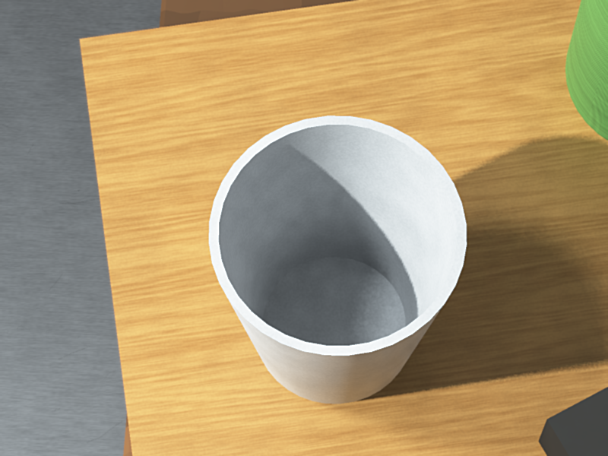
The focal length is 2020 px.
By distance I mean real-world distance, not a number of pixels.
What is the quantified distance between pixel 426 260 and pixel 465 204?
6.4cm

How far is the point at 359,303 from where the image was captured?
0.713 m

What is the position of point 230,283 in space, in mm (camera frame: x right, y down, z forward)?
(-23, 17, 629)

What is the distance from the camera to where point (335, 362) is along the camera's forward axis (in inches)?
24.65

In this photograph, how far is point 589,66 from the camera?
2.337ft

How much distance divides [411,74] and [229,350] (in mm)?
127

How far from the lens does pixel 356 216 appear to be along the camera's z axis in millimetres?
693

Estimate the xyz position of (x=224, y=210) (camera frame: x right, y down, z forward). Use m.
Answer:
(-0.025, -0.005, 0.636)

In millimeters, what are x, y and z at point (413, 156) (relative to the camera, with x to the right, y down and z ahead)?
(35, -23, 643)

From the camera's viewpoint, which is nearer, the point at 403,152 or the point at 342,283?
the point at 403,152

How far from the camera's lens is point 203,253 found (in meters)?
0.725

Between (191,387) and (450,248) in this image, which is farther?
(191,387)

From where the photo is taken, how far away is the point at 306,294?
715 millimetres

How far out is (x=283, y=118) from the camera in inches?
29.32

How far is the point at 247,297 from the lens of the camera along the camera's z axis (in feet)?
2.228

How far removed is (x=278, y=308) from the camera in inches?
28.06

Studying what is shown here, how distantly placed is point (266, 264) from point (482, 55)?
0.410 feet

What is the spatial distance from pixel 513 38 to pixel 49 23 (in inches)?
36.21

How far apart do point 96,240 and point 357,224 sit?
2.881 feet

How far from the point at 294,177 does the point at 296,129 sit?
2.8 cm

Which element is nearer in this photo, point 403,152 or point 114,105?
point 403,152
